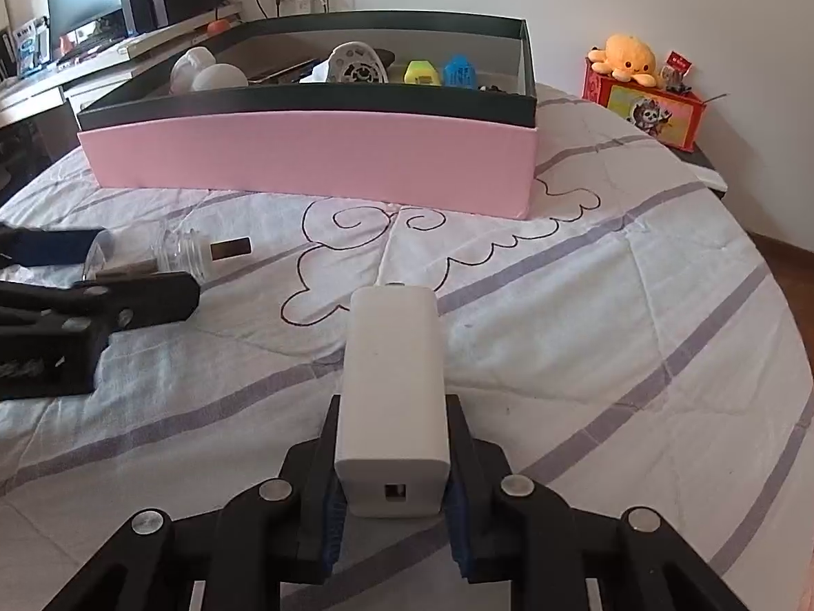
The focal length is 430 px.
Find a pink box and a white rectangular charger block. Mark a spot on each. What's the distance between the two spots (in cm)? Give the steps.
Pink box: pixel (382, 156), depth ≈ 18.4 cm
White rectangular charger block: pixel (393, 440), depth ≈ 8.1 cm
Difference across the image ≈ 9.3 cm
Depth difference = 18.4 - 8.1 = 10.3 cm
Total distance = sqrt(difference across the image^2 + depth difference^2) = sqrt(9.3^2 + 10.3^2) = 13.9 cm
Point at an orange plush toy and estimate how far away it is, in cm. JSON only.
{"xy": [627, 60], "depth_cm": 83.2}
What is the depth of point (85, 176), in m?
0.25
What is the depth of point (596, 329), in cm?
13.8
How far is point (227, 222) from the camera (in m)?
0.20
